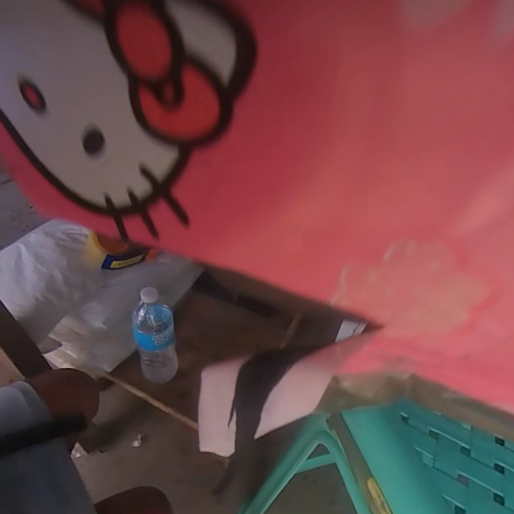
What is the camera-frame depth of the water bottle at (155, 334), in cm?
71.9
